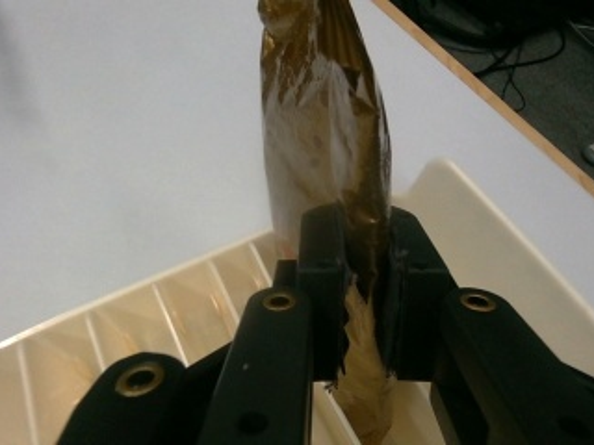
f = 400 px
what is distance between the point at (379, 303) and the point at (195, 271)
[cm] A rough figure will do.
~13 cm
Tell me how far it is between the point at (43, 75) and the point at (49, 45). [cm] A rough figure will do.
~4 cm
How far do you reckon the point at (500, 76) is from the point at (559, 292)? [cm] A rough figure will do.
~150 cm
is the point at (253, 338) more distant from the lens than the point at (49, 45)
no
